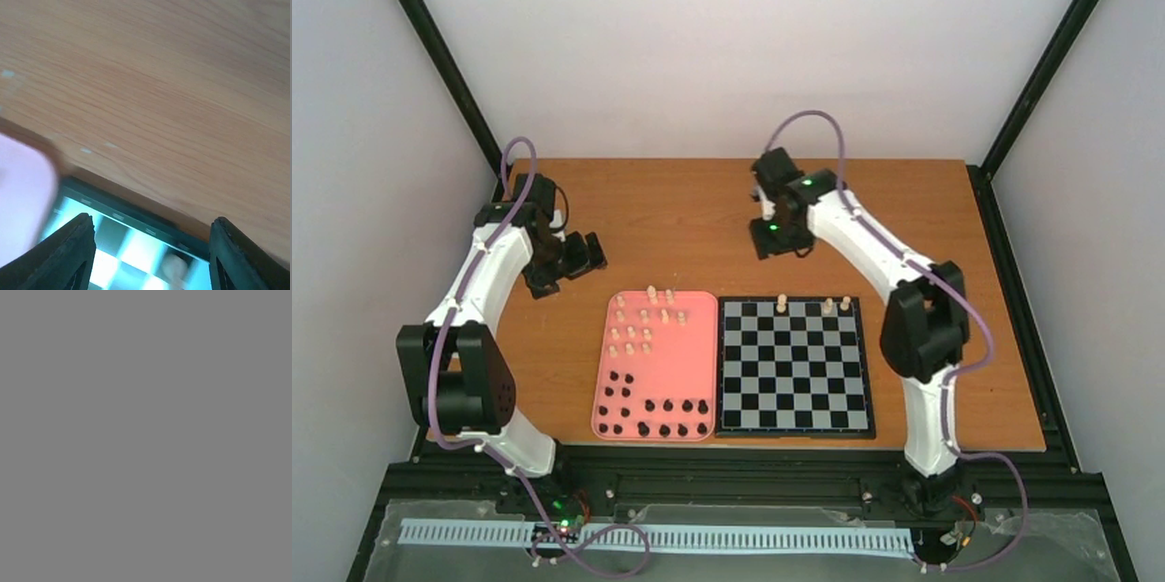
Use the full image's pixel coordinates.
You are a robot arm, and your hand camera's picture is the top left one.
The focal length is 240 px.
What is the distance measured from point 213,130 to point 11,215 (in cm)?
21.2

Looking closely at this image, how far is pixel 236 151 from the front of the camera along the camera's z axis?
212mm

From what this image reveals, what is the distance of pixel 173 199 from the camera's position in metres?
0.221

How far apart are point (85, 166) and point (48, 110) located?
0.211 ft

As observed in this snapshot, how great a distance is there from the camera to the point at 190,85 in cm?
21.3

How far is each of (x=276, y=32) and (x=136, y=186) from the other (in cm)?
18.6

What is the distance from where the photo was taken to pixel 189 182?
21.8cm

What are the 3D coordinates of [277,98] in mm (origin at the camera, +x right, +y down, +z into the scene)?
(118, -41, 206)

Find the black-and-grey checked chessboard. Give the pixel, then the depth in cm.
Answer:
[133,242], 21.0 cm

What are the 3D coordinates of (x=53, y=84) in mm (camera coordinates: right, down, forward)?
(-87, -58, 226)

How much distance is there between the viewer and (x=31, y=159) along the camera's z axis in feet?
0.752

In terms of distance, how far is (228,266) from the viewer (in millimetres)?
71

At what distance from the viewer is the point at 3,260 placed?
239 millimetres

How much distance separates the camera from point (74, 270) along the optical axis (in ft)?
0.254
